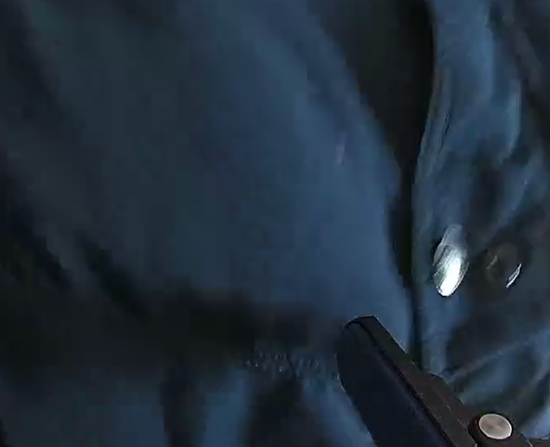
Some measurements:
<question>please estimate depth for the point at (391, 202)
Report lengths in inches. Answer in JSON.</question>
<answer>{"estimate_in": 5.7}</answer>
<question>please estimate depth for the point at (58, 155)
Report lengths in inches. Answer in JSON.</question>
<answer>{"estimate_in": 4.5}</answer>
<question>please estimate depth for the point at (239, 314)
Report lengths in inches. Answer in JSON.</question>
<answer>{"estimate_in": 4.7}</answer>
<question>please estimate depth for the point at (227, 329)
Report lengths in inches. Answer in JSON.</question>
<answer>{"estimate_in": 4.6}</answer>
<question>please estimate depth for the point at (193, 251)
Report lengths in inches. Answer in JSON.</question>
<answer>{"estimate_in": 4.6}</answer>
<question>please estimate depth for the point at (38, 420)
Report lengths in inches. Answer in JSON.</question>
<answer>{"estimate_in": 3.9}</answer>
